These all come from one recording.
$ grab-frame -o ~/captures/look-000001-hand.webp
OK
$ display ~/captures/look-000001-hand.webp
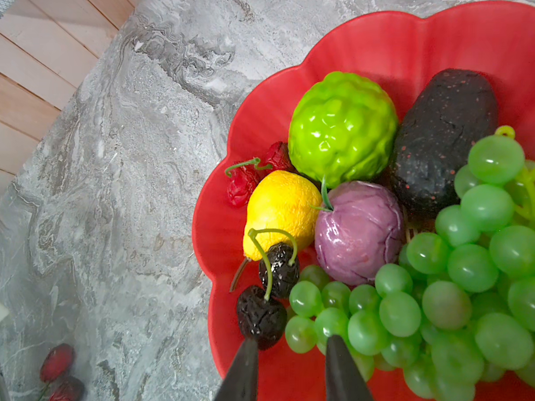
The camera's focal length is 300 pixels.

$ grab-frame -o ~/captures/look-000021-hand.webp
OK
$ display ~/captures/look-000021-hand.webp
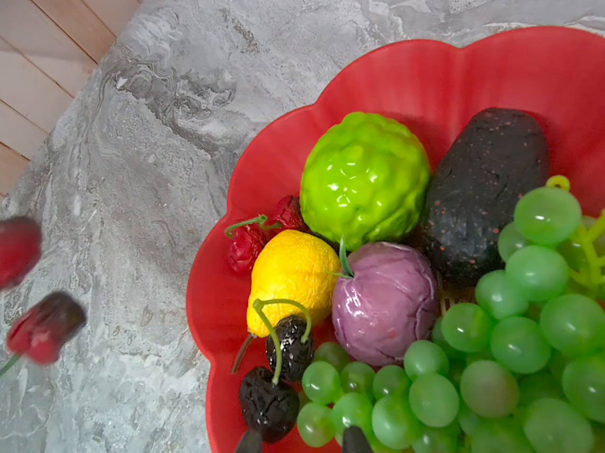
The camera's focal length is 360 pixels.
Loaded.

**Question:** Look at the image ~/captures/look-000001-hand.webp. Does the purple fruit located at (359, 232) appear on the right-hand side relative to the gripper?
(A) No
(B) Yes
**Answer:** B

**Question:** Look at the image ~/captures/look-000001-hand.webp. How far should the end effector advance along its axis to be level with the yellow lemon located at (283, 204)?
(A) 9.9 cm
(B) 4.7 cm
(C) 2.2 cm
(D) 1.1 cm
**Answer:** A

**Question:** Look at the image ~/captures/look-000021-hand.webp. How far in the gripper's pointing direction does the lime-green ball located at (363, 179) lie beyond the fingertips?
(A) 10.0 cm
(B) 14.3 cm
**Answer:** A

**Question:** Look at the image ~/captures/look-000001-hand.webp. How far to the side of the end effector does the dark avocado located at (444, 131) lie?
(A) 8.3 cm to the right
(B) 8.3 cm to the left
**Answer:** A

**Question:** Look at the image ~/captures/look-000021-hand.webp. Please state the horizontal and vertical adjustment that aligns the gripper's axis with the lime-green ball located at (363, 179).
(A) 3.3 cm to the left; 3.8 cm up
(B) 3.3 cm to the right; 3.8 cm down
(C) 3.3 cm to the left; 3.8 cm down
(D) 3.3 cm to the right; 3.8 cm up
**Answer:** D

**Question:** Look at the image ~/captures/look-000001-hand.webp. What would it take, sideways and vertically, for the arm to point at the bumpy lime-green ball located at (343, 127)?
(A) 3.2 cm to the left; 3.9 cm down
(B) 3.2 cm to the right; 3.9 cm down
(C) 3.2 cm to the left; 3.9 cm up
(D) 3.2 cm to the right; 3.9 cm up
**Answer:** D

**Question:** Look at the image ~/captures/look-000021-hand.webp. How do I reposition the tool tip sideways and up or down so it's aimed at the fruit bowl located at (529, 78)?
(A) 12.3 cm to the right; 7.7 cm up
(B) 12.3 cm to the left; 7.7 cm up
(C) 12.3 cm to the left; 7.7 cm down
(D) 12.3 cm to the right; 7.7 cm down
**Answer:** A

